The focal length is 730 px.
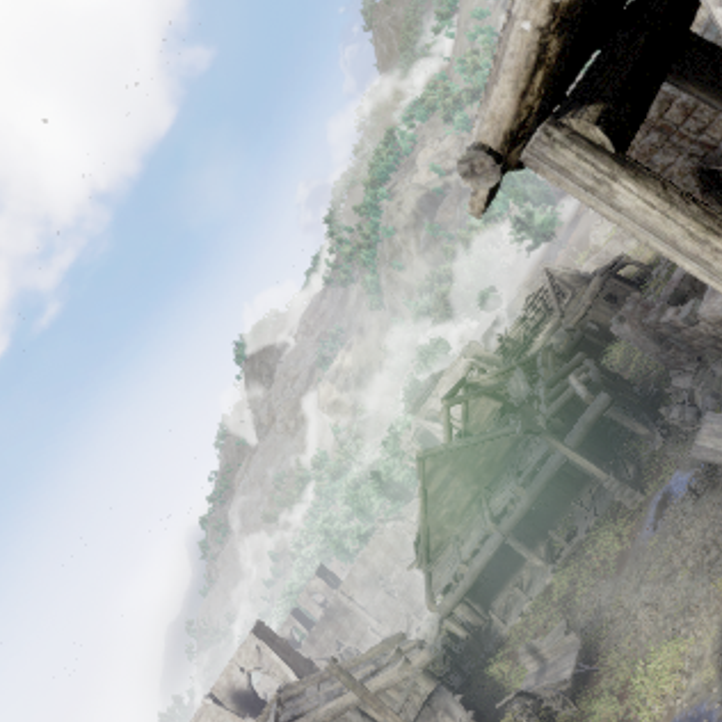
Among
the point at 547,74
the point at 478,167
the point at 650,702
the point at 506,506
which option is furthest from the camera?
the point at 506,506

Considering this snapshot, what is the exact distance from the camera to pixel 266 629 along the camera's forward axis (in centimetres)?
5275

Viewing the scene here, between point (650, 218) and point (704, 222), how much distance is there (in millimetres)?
306

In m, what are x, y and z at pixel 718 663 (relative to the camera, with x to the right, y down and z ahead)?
(7.57, 6.29, 18.31)

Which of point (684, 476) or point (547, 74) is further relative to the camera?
point (684, 476)

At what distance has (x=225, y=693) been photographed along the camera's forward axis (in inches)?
2078

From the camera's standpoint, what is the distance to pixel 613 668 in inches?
895

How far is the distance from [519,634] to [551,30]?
29.8m

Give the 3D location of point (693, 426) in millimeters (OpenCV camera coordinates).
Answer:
(11221, 1901, 27584)

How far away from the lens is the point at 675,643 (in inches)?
807

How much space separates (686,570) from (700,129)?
1174cm

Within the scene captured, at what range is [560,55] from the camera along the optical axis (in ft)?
14.8

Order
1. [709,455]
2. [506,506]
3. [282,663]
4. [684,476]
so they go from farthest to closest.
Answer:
[282,663]
[506,506]
[684,476]
[709,455]

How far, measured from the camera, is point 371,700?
69.7 ft

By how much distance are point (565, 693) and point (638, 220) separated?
2146 cm

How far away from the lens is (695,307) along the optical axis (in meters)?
26.2

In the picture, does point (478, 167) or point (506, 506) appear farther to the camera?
point (506, 506)

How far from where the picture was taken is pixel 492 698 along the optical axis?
29758 mm

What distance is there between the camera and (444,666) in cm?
3814

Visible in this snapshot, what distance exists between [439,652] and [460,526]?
9641mm

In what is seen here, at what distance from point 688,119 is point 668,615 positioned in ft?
42.0

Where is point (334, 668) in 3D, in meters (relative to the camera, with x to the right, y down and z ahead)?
(-0.87, 8.01, 21.27)

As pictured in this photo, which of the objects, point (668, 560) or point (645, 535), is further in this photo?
point (645, 535)
